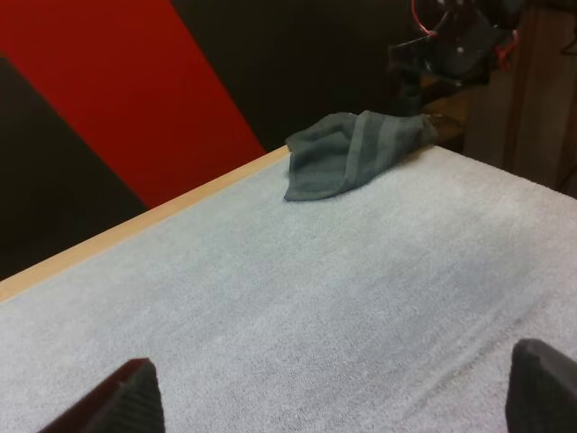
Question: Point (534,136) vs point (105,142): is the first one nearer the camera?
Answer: No

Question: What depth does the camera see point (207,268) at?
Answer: 26.9 inches

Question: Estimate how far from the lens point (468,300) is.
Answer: 23.9 inches

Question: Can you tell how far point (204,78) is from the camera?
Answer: 46.4 inches

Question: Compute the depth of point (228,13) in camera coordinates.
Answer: 44.8 inches

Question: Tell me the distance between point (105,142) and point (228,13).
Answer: 14.3 inches

